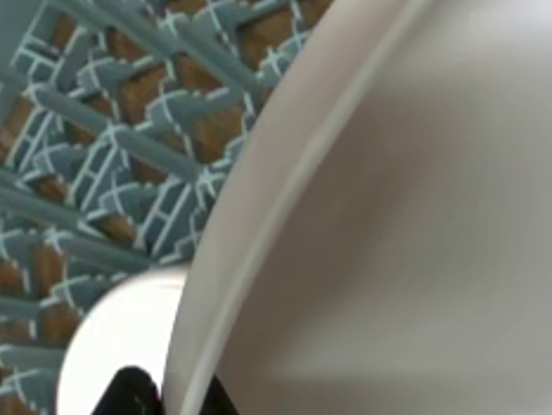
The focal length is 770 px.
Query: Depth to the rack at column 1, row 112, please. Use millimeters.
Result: 447 millimeters.
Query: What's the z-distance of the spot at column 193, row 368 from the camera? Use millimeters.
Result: 77 millimeters.
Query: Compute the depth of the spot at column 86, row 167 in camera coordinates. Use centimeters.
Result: 41.3 centimeters.
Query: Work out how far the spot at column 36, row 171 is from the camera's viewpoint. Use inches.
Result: 16.8 inches.
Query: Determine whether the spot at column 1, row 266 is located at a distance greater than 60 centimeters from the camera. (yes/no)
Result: No.
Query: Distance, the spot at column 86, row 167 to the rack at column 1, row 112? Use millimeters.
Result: 79 millimeters.
